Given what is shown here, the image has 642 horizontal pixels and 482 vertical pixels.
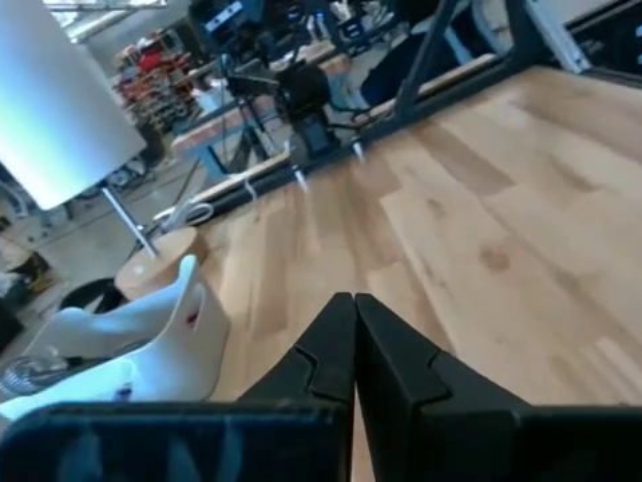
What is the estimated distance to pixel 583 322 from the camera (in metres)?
0.28

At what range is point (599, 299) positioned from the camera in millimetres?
291

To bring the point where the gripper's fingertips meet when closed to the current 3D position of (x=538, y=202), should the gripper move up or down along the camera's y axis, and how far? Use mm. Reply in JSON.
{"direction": "up", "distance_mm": 56}

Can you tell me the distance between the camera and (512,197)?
432mm

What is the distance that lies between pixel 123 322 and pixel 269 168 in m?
0.42

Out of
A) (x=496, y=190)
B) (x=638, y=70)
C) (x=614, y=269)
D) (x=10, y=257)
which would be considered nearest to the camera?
(x=614, y=269)

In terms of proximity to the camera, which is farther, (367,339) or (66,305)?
(66,305)

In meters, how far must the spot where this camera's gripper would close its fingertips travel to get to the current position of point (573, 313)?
0.24

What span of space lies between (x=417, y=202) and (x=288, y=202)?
0.25 meters

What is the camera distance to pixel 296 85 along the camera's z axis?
674 millimetres

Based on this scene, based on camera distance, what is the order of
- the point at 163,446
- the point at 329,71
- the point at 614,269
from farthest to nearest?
the point at 329,71 → the point at 614,269 → the point at 163,446

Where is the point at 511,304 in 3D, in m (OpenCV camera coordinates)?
(0.142, 0.047, 0.322)

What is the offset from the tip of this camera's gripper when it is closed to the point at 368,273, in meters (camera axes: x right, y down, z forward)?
(0.038, 0.013, 0.326)

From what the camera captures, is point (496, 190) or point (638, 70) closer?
point (496, 190)

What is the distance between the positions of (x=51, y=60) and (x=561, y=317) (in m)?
0.57

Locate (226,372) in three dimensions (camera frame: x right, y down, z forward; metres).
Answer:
(-0.088, 0.123, 0.404)

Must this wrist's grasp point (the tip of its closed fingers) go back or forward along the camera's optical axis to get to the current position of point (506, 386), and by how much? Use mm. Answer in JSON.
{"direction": "forward", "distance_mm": 161}

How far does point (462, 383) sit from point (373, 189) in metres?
0.54

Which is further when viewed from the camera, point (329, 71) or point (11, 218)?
point (11, 218)

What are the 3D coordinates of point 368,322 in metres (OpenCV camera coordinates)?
(0.010, 0.016, 0.088)

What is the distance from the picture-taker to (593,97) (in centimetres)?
53.2

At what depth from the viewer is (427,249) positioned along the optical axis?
1.389 ft

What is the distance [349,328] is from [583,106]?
1.855ft

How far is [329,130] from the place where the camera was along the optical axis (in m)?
0.73

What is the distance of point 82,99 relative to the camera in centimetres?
51.7

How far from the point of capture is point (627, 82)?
1.708 feet

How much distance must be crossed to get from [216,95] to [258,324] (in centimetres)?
180.0
